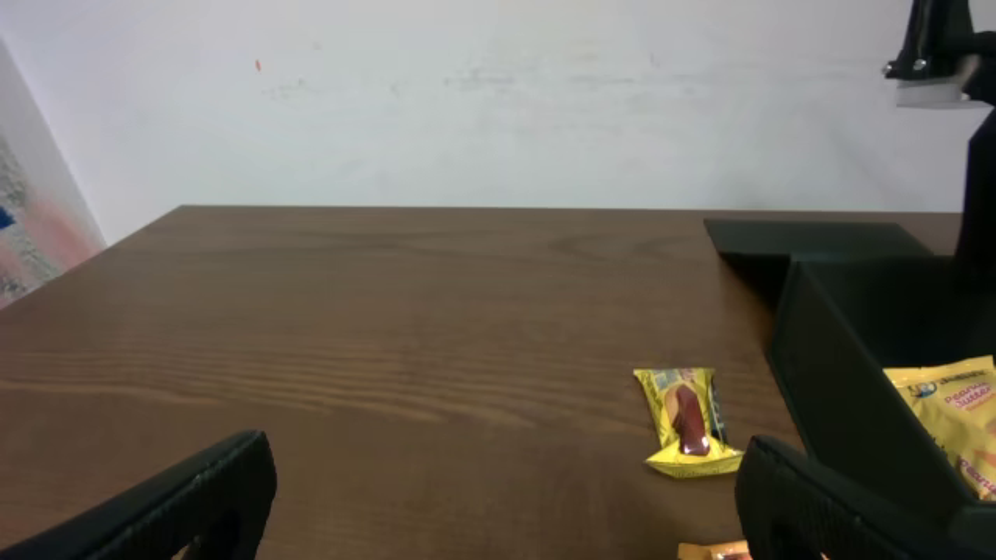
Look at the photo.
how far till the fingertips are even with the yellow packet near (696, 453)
About 131 millimetres.
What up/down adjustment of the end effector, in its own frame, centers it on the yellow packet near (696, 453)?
Down by 130 millimetres.
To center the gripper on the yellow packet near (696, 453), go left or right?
Right.
